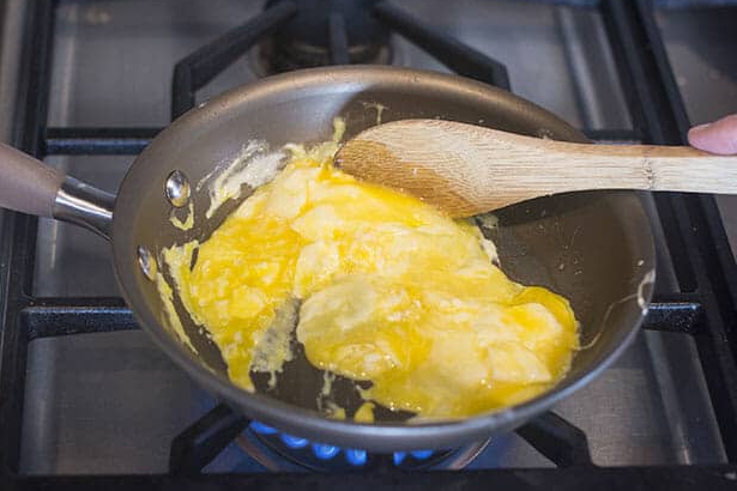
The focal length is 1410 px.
Operator: Nearer to camera: the scrambled egg, or the pan rim?
Robot: The pan rim.
Operator: Jaw opening for the metal ferrule on handle?
Robot: 17 millimetres.
Operator: how long is the gas burner at (343, 458) actually, not in the image
Robot: 95 millimetres.
